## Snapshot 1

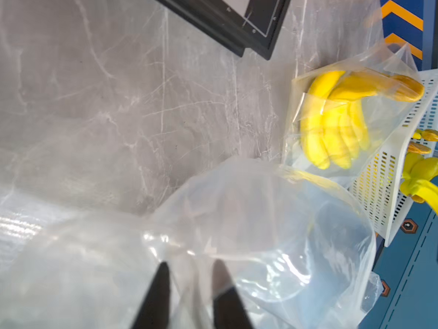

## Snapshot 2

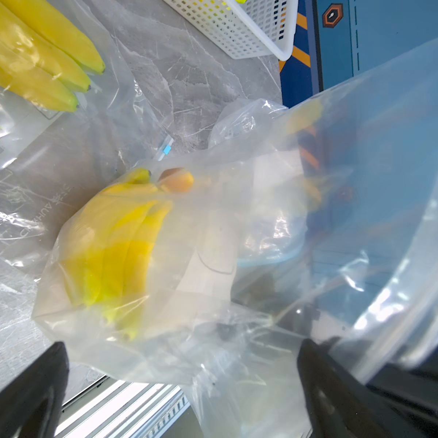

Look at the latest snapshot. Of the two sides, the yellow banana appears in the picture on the left.
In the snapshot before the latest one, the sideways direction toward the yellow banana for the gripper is right.
